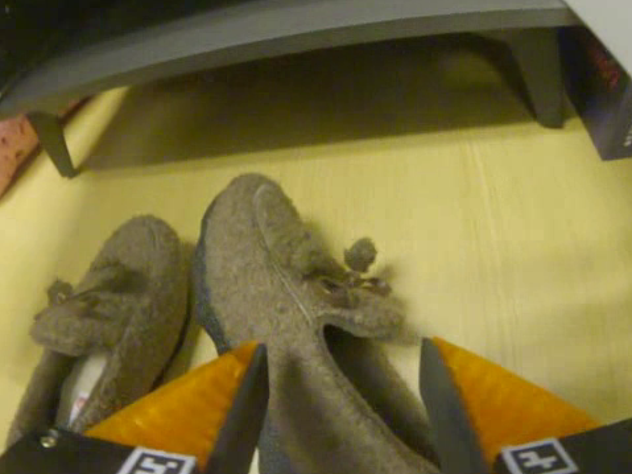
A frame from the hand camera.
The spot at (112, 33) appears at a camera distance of 11.8 in.
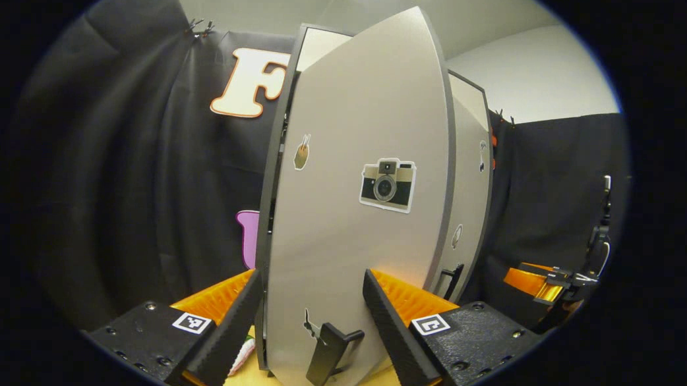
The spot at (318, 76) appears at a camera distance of 10.7 in.
